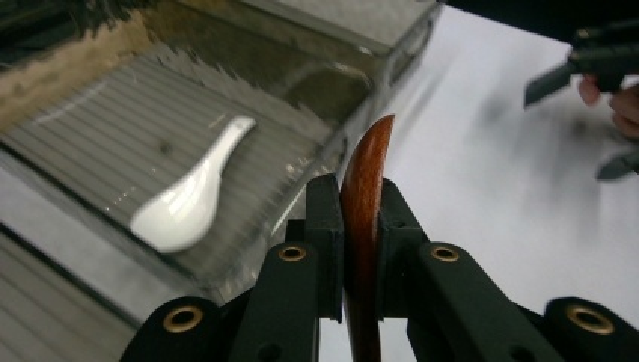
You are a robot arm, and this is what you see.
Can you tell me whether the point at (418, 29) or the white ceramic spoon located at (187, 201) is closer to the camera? The white ceramic spoon located at (187, 201).
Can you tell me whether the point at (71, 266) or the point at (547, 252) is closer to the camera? The point at (71, 266).
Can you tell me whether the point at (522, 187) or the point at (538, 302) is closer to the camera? The point at (538, 302).
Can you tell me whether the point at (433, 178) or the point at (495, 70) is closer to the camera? The point at (433, 178).
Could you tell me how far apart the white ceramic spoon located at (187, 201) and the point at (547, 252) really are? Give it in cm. Roughly 25.1 cm.
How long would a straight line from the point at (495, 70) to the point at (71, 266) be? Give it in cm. Roughly 42.0 cm.
